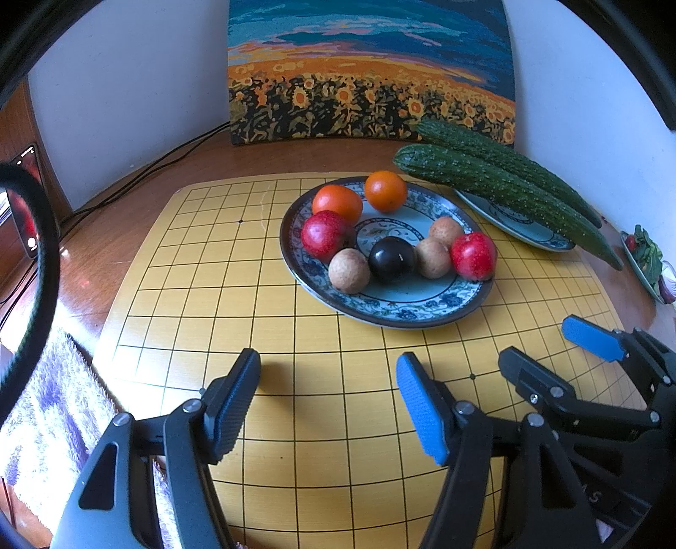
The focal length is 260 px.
What's farther from the viewpoint: the point at (129,295) or the point at (482,388)?
the point at (129,295)
Checking: how far is the point at (181,352) from the point at (129,295)? (Unit: centimetres) Roughly is fine.
about 7 cm
Determine whether the point at (288,312) is located at a distance greater than 10 cm from the camera. Reply YES or NO.
YES
Estimate depth: the point at (252,258). (Unit: centimetres) Roughly is fine.
about 17 cm
